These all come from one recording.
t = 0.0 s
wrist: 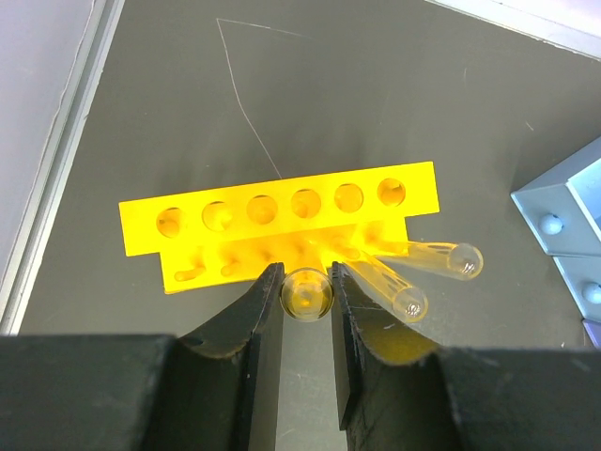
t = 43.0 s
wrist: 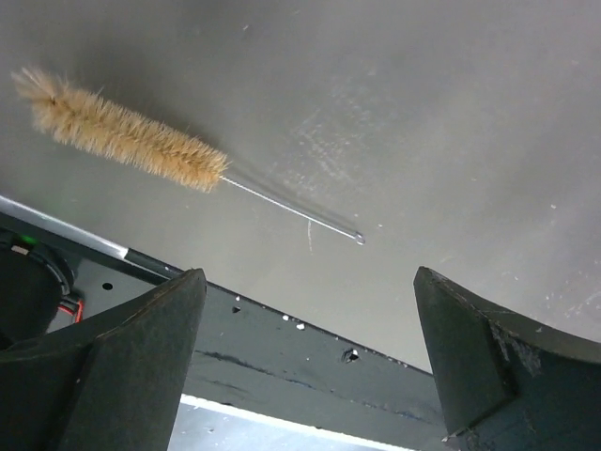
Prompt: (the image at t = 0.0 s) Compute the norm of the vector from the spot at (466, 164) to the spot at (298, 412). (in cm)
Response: Roughly 30 cm.

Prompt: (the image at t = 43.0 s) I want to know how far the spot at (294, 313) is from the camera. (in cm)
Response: Looks like 29 cm.

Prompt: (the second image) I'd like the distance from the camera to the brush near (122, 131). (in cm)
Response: Around 18 cm.

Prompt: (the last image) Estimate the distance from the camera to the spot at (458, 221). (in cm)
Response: I'd say 27 cm.

